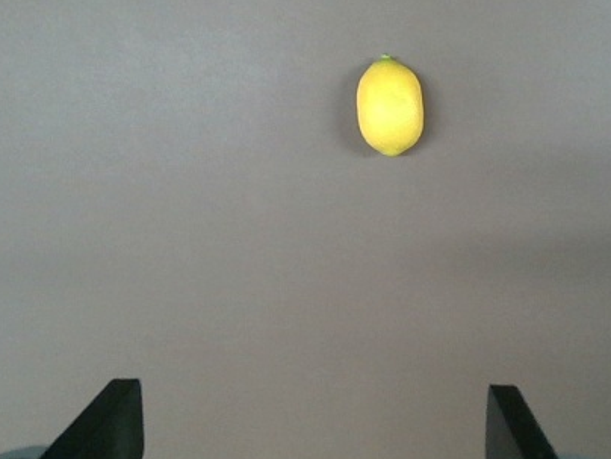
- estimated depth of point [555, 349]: 593 mm
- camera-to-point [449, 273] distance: 590 mm
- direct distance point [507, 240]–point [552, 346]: 122 mm
